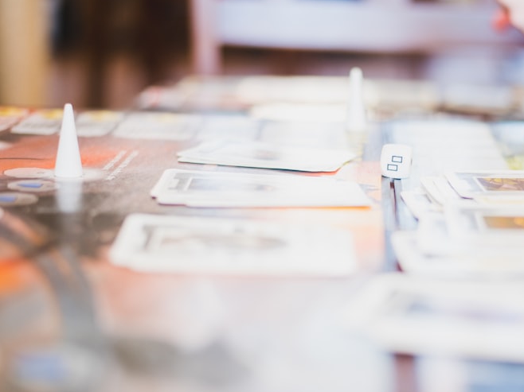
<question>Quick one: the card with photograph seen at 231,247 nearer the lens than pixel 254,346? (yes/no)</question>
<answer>no</answer>
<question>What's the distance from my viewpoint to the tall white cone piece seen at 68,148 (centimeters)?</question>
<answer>49.6 centimeters</answer>
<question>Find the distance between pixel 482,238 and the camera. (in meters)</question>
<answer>0.432 meters</answer>
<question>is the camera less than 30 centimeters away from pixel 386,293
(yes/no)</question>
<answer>no</answer>
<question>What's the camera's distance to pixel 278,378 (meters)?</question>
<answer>0.347 meters</answer>
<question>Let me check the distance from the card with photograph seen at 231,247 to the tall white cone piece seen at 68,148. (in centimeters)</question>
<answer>11.0 centimeters</answer>
